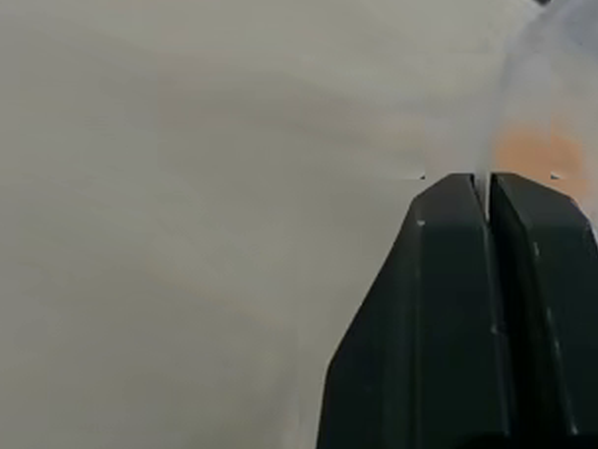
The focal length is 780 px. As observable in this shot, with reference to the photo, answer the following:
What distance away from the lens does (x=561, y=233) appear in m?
0.072

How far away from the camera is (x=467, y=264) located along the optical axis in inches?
2.79

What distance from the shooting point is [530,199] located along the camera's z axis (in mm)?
80

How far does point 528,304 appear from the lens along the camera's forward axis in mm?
67
